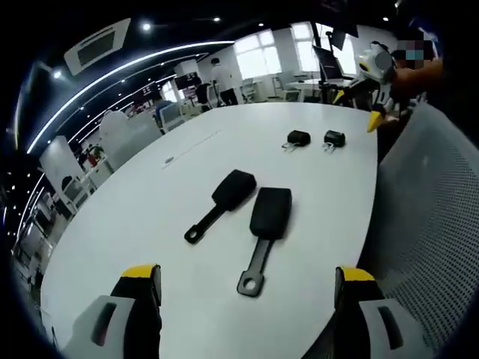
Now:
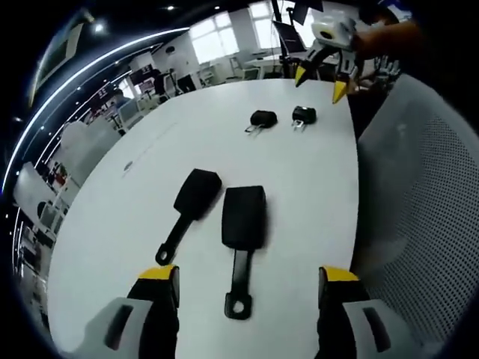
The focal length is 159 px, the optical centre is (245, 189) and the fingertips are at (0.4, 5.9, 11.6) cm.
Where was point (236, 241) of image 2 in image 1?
[263, 228]
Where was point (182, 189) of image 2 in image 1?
[221, 184]
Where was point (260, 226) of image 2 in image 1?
[282, 222]
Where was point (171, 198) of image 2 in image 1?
[209, 192]
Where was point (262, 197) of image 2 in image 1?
[288, 198]
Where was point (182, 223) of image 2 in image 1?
[216, 211]
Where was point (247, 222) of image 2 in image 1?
[274, 214]
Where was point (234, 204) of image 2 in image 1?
[265, 200]
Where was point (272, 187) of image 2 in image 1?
[298, 194]
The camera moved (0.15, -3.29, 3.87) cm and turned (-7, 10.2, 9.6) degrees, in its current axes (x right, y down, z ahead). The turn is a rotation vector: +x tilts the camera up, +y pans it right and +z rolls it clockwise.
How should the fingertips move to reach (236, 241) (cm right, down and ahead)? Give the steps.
Same point in image 1: (263, 228)
Lens distortion: small
Corrected for the turn = (263, 228) rotated by (7, -10.2, -9.6) degrees = (239, 207)
Disparity in y = 207 − 241 = -34 px
Pixels from centre = 207 − 189 = 18 px
Depth = (focal length × move down − pixels from centre × move ahead) ÷ disparity = (159 × (-3.29) − 18 × 3.87) ÷ (-34) = (-523.11 − 69.66) ÷ (-34) = -592.77 ÷ (-34) = 17.4 cm
Right of the camera = (x − centre x) × depth ÷ focal length = (236 − 245) × 17.4 ÷ 159 = -1.0 cm
Down from the camera = (y − centre y) × depth ÷ focal length = (241 − 189) × 17.4 ÷ 159 = 5.7 cm
Offset = (right, down, depth) − fingertips = (-1.0, 5.7, 17.4) − (0.4, 5.9, 11.6) = (-1.4, -0.2, 5.8) cm
Between the fingers? no
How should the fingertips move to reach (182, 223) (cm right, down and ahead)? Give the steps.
Same point in image 1: (216, 211)
Lens distortion: too large to triangulate
Depth ≈ 21.5 cm
Right of the camera ≈ -9.1 cm
Down from the camera ≈ 4.9 cm
Offset = (right, down, depth) − fingertips = (-9.1, 4.9, 21.5) − (0.4, 5.9, 11.6) = (-9.5, -1.0, 9.9) cm
Between the fingers? no
